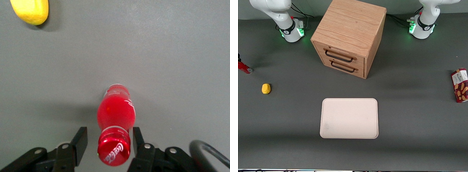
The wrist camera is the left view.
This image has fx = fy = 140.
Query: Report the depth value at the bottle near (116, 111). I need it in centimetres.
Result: Estimated at 15.0 centimetres.
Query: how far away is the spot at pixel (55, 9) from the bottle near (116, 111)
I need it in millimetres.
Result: Close to 233 millimetres.
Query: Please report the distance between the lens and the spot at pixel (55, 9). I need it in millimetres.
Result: Around 257 millimetres.
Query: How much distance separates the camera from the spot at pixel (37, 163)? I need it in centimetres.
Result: 9.5 centimetres or so.
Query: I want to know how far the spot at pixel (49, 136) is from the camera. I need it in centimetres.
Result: The spot at pixel (49, 136) sits about 30.2 centimetres away.
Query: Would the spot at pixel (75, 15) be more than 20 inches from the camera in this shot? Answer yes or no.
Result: No.
